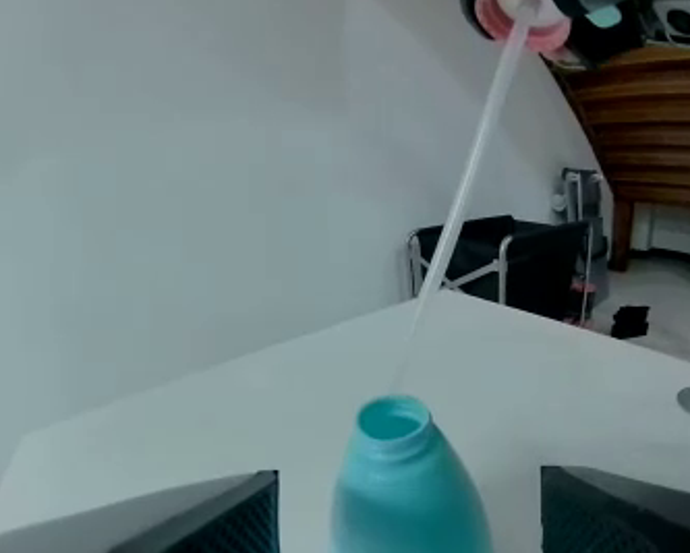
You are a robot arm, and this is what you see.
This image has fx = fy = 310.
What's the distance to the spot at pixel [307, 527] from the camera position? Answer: 18.0 centimetres
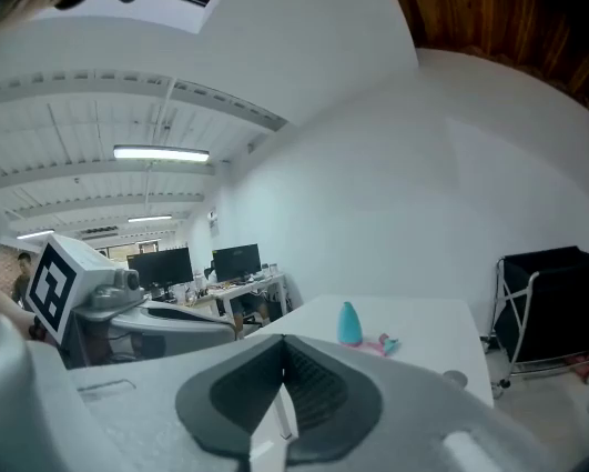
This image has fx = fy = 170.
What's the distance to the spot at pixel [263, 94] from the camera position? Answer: 127.1 centimetres
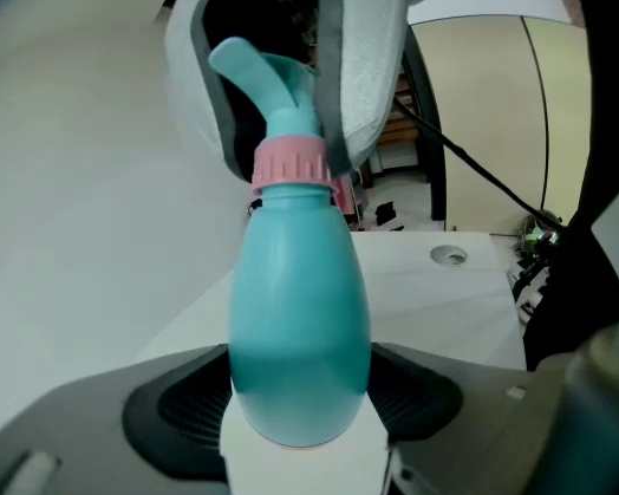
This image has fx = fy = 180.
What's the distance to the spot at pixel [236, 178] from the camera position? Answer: 117.3 centimetres
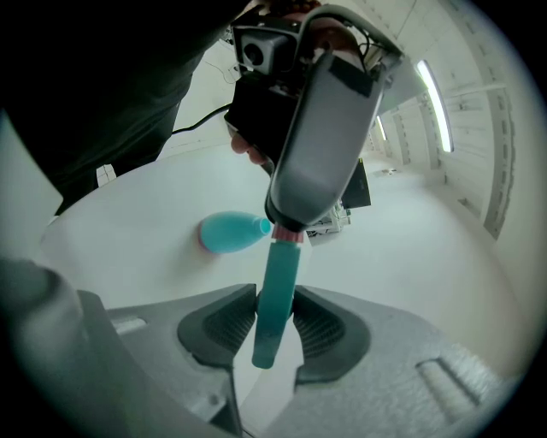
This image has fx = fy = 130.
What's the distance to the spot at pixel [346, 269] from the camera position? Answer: 112.5 centimetres
